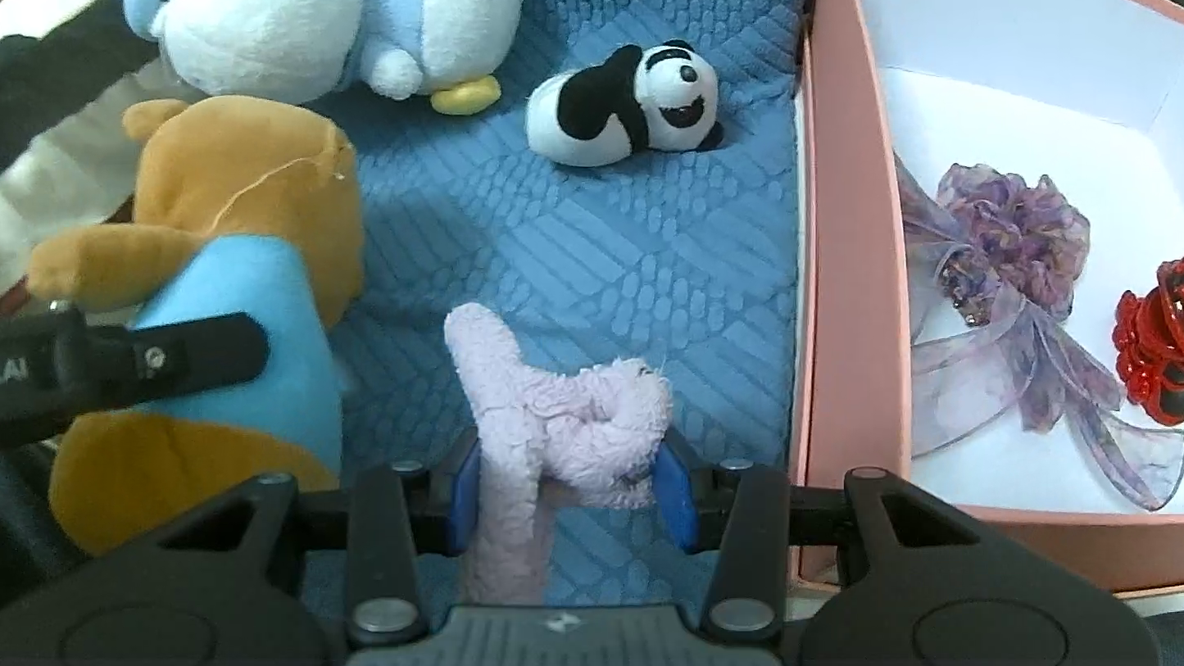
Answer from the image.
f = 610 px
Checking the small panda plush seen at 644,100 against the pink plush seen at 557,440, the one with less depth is the pink plush.
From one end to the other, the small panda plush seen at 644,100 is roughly 3.8 in.
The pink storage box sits 11.9 in from the camera.
